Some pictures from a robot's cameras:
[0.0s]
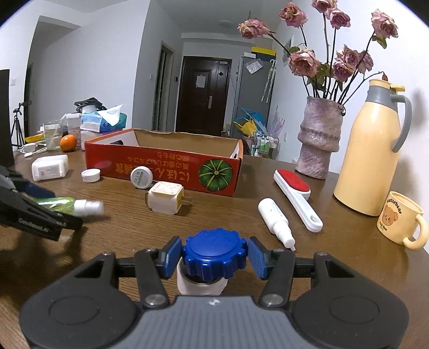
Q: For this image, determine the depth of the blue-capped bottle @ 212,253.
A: ~0.13m.
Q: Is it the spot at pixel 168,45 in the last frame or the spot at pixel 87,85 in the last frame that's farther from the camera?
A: The spot at pixel 168,45 in the last frame.
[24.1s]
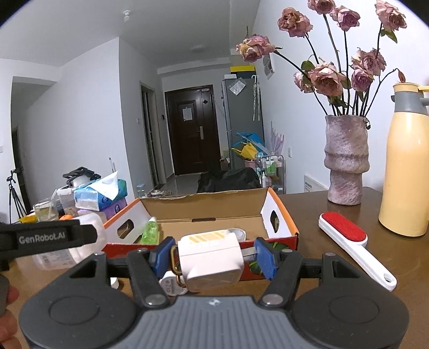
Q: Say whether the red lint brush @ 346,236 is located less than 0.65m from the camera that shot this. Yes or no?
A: Yes.
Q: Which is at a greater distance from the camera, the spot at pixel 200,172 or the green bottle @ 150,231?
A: The spot at pixel 200,172.
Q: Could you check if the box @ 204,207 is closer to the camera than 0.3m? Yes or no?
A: No.
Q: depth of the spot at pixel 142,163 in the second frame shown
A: ~3.19m.
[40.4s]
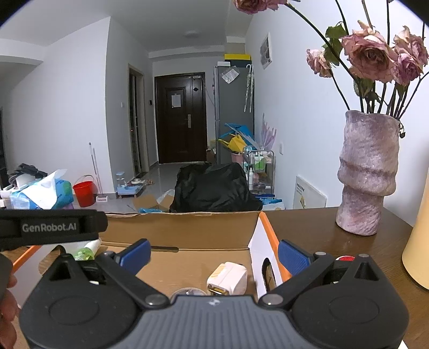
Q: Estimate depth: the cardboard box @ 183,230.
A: ~0.31m.
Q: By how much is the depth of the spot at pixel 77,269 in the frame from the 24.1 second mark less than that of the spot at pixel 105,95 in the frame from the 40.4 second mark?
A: 2.02m.
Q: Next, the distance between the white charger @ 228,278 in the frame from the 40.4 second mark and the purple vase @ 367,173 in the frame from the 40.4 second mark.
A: ~0.30m.
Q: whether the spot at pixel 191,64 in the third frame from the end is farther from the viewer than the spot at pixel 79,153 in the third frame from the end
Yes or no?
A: Yes.
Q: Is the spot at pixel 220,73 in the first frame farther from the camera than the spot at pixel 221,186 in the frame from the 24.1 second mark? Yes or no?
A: Yes.
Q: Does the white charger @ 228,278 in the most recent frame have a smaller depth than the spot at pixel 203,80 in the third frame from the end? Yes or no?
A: Yes.
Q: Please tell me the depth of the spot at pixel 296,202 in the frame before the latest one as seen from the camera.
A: ~0.53m.
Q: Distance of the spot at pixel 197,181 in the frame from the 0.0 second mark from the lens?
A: ~0.36m.
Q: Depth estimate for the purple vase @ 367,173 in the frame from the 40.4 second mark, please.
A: ~0.28m.
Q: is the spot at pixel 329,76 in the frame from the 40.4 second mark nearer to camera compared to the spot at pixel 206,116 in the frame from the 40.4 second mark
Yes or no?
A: Yes.
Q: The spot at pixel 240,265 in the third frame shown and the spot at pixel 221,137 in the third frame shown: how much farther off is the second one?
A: ~2.41m.
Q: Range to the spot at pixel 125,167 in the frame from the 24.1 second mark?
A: ~2.65m.
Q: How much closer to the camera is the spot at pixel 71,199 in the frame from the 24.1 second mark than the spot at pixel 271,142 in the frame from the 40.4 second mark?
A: 1.43m.
